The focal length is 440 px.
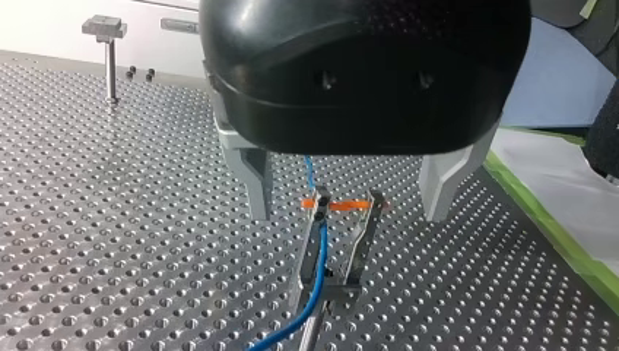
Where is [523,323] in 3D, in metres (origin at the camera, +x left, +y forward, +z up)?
(-0.182, 0.389, -0.117)

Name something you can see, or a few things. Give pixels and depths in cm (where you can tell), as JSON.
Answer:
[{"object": "two-pronged clip", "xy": [365, 234], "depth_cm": 19.1}, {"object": "orange band", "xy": [348, 205]}, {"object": "perforated table", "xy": [110, 220], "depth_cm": 40.5}, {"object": "blue cable", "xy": [318, 266]}]

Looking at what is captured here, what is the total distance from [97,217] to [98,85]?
1.127ft

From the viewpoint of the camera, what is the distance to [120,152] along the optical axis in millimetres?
507

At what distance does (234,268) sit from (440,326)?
0.583 ft

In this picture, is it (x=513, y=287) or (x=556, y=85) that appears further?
(x=556, y=85)

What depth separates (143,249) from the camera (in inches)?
14.81

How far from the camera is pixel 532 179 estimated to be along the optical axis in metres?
0.690

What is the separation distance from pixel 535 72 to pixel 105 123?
92.1 cm

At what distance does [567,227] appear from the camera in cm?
57.0

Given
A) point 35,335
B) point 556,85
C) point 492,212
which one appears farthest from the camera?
point 556,85

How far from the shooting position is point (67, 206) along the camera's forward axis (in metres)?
0.406

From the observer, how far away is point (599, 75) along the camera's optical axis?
1113 millimetres

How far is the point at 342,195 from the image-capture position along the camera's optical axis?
1.710ft

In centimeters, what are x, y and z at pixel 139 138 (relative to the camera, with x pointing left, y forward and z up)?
(21.5, 54.6, 6.3)

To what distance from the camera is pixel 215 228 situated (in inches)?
16.51

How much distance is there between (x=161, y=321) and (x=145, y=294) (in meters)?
0.029

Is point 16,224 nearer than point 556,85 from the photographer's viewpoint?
Yes
